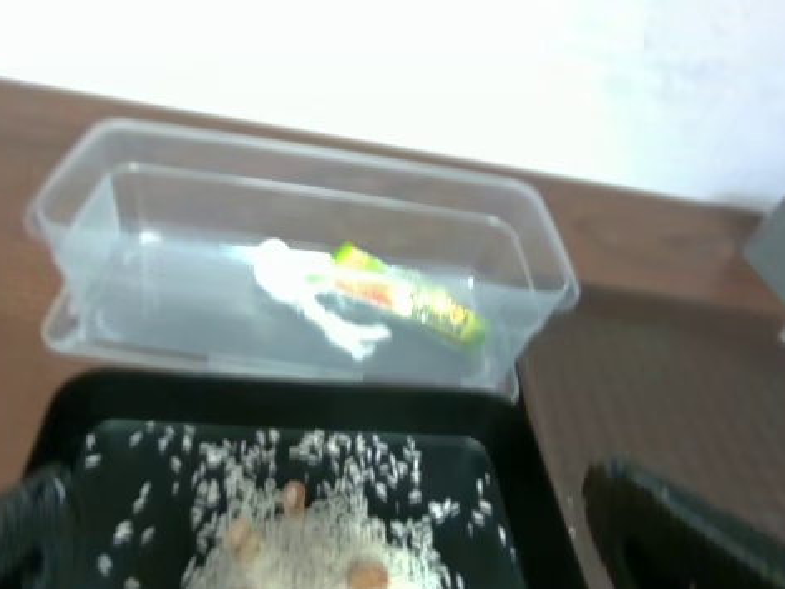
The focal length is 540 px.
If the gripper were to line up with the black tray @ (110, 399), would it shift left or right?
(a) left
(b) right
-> a
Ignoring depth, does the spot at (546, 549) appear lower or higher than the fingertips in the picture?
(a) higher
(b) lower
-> b
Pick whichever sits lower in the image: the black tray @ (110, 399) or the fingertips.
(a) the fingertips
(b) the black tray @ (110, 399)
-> a
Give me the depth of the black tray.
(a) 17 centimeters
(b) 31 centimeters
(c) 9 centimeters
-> b
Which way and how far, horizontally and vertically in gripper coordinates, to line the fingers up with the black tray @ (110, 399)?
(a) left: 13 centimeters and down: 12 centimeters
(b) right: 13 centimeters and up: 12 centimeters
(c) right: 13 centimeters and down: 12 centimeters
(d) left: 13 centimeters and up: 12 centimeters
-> a
